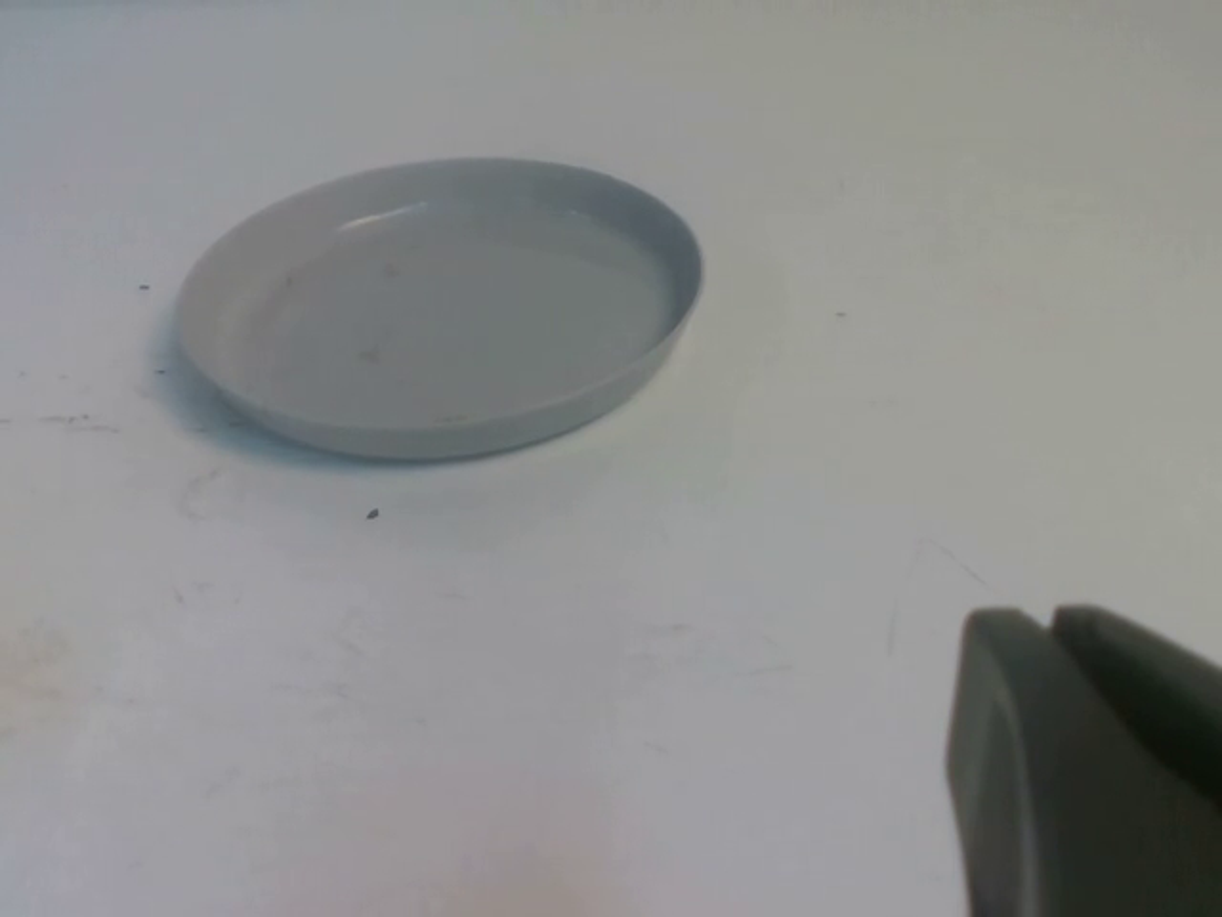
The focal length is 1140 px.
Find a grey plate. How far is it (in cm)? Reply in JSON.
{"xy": [650, 325], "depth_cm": 40.8}
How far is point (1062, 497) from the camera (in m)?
0.343
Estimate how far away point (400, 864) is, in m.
0.255
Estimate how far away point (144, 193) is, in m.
0.500
